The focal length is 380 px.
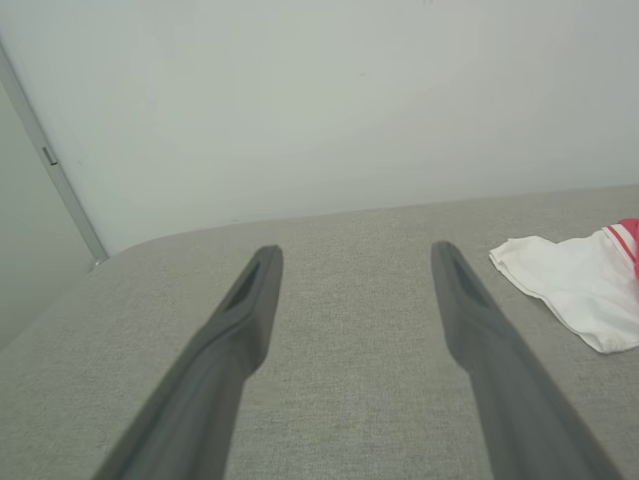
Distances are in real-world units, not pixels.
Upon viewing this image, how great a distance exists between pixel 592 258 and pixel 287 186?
0.502 metres

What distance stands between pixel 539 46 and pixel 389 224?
1.246 ft

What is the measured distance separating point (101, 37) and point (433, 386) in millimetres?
685

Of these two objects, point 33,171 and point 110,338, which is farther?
point 33,171

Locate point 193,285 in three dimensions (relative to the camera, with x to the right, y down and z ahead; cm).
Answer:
(-12.6, 4.6, 40.4)

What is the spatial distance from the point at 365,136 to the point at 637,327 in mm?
483

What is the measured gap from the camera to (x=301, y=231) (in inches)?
18.59

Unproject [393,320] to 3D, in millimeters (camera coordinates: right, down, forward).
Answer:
(58, 62, 289)

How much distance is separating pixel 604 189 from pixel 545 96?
207 mm

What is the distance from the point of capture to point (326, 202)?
2.259 ft

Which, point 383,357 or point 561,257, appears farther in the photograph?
point 561,257

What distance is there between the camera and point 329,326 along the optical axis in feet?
0.982

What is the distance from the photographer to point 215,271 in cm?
42.1

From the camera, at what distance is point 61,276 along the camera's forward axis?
2.350 feet

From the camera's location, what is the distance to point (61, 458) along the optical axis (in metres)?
0.256

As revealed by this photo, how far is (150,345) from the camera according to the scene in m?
0.333

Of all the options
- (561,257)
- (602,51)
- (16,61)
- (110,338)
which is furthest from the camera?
(16,61)

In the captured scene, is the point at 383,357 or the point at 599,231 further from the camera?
the point at 599,231

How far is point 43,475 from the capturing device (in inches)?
9.79

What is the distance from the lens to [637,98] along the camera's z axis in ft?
1.707

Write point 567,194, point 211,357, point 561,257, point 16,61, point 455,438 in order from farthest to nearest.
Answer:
point 16,61 → point 567,194 → point 561,257 → point 455,438 → point 211,357

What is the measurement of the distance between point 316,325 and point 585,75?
0.571 m

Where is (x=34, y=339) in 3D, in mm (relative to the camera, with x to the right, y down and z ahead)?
(-272, 95, 395)
